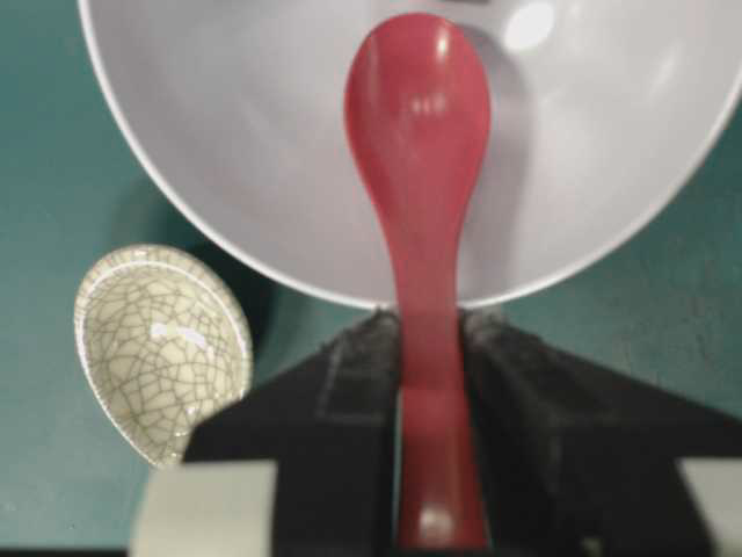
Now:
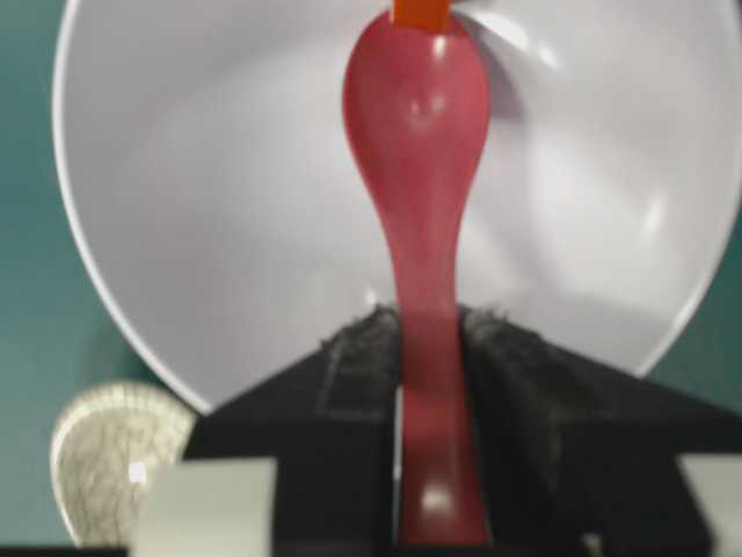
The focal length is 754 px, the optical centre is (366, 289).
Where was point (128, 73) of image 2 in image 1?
out of view
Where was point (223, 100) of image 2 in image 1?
out of view
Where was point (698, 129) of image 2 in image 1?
out of view
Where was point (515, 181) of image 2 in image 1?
[543, 30]
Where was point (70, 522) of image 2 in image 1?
[94, 384]
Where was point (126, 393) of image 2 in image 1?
[148, 254]
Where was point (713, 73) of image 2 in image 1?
out of view
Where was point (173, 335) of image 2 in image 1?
[195, 177]
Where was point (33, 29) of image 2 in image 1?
out of view
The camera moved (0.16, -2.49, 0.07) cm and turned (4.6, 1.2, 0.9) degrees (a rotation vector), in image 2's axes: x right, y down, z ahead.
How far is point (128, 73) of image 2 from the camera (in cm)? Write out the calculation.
In image 1: out of view, so can't triangulate
Estimated depth ~ 19.0 cm
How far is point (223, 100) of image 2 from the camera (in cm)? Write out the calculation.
In image 1: out of view, so can't triangulate
Estimated depth ~ 21.2 cm
